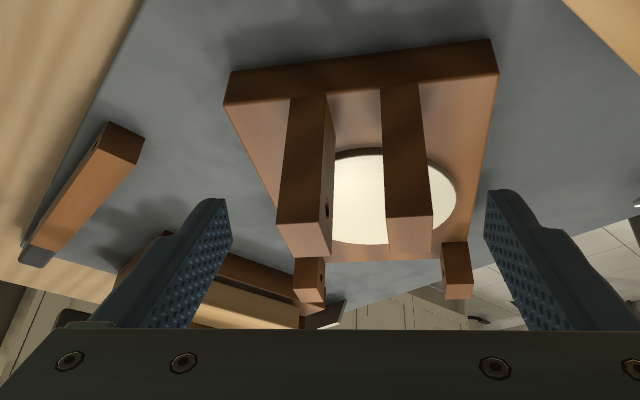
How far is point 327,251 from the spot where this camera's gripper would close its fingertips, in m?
0.037

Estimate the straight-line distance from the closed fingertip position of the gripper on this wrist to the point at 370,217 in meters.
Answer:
0.140

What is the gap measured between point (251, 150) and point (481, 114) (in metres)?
0.130

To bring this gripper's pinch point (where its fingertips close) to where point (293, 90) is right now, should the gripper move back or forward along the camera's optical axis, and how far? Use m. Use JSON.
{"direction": "forward", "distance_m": 0.057}

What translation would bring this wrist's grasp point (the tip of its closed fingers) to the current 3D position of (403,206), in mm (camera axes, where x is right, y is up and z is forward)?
(21, 4, 6)

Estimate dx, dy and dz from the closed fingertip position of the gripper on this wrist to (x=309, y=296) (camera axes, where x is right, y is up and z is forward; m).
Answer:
(-0.021, -0.074, 0.191)

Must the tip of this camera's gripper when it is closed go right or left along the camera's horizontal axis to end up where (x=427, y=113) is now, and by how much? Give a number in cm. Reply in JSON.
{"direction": "right", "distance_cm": 4.4}

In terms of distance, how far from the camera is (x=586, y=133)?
10.58 inches

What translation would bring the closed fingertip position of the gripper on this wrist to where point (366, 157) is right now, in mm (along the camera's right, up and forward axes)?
(14, 31, 82)

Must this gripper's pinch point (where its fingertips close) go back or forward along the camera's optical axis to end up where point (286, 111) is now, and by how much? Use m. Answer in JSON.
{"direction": "forward", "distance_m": 0.063}

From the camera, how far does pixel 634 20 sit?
0.576 feet

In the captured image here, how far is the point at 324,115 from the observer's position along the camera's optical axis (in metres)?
0.206

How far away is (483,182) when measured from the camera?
0.317 meters

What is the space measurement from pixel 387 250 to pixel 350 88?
0.179 metres

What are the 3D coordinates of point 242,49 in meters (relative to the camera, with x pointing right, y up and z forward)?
(-0.042, 0.081, 0.228)

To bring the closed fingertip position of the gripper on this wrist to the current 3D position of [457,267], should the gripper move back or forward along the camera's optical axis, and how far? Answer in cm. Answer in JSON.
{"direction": "forward", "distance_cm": 16.2}

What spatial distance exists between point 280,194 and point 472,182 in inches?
5.65

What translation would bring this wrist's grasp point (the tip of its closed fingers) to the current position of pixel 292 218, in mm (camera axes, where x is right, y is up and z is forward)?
(-24, -1, 13)

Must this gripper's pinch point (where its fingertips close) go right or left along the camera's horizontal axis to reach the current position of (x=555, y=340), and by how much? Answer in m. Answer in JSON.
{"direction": "right", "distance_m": 0.026}

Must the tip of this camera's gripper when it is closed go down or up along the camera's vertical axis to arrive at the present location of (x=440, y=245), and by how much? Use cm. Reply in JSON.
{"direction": "down", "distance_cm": 3.0}
